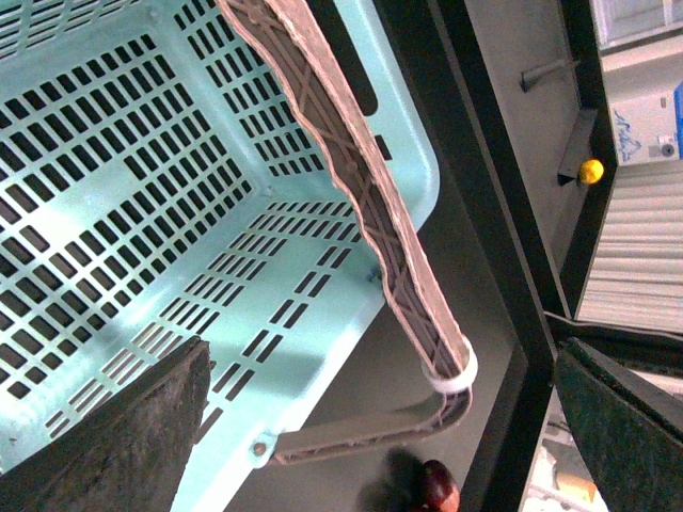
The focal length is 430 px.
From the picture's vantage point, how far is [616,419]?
0.081 meters

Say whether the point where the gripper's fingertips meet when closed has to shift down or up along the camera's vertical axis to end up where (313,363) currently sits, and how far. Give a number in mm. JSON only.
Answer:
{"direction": "down", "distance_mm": 41}

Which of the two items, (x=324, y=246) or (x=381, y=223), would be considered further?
(x=324, y=246)

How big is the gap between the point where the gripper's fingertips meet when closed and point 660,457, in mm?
56

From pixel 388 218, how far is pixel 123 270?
311 millimetres

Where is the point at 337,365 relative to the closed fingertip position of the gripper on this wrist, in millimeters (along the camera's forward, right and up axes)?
(165, -11, -44)

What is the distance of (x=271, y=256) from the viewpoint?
1.245 ft

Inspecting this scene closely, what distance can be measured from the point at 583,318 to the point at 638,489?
1.195 meters

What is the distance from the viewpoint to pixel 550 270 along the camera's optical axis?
3.164 ft

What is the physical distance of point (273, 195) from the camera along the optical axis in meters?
0.466

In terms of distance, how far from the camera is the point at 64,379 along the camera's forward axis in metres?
0.332

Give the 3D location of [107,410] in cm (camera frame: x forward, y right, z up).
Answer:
(7.4, -4.1, -2.6)

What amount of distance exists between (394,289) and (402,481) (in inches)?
25.09

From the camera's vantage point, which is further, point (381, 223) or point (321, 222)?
point (321, 222)

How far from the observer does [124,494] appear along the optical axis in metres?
0.070

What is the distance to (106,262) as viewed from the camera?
357 millimetres

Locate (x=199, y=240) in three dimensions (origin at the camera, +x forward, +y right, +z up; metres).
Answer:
(0.414, -0.139, 0.020)

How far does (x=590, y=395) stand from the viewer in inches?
3.43

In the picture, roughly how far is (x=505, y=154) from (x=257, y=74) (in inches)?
23.01

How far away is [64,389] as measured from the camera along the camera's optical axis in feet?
1.084

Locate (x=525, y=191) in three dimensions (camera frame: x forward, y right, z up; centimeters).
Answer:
(84.7, 36.8, 14.0)

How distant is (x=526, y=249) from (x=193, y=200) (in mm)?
773

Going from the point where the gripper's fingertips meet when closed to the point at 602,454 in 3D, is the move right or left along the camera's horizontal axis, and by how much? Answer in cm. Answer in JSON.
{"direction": "right", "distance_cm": 4.4}

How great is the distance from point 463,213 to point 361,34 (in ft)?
1.826

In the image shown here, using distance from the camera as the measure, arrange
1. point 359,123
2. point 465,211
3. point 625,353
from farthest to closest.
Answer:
point 625,353
point 465,211
point 359,123

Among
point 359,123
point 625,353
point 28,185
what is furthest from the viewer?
point 625,353

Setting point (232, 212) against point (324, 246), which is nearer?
point (324, 246)
